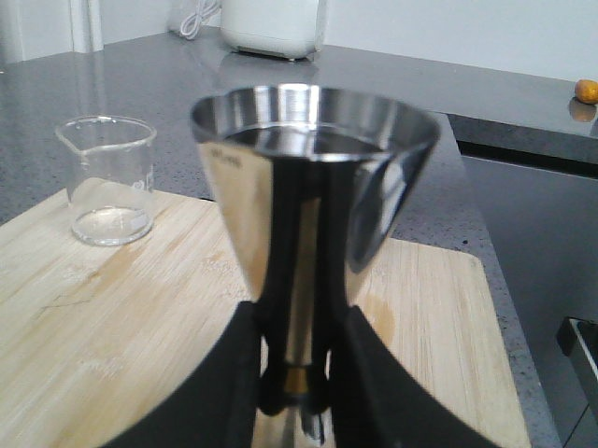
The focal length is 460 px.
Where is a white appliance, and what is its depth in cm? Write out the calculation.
Location: (283, 28)
Opposite edges: (221, 29), (323, 29)
Size in pixels = 323 - 221 = 102 px
Physical size ≈ 20.6 cm
Depth = focal length * physical size / size in pixels = 460 * 20.6 / 102 = 92.9 cm
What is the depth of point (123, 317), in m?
0.211
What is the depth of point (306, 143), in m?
0.109
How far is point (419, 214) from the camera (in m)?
0.387
